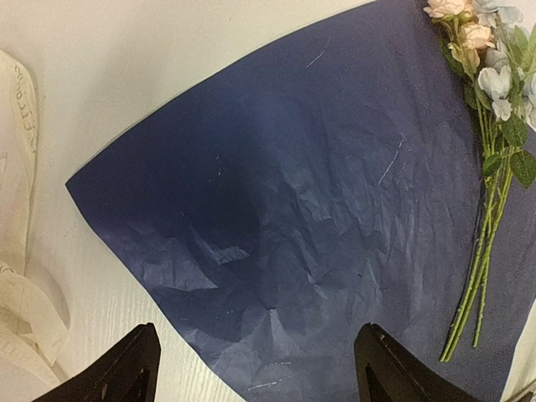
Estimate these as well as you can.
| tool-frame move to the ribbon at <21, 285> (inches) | left by 6, down by 1, forward by 1 |
